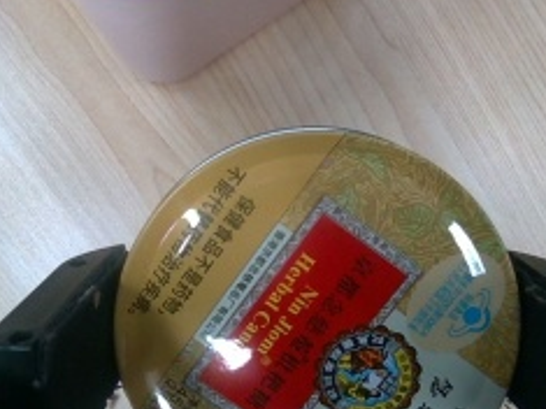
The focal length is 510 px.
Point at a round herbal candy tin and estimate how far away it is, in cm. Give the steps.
Pixel: (317, 321)
Opposite edges: (117, 323), (516, 323)
Apparent size = 516 - 117 = 399 px
Actual size ≈ 6.6 cm
Depth = focal length · actual size / apparent size = 510 · 6.6 / 399 = 8.4 cm
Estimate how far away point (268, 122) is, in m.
0.244
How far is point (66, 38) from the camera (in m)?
0.230
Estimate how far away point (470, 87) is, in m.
0.251
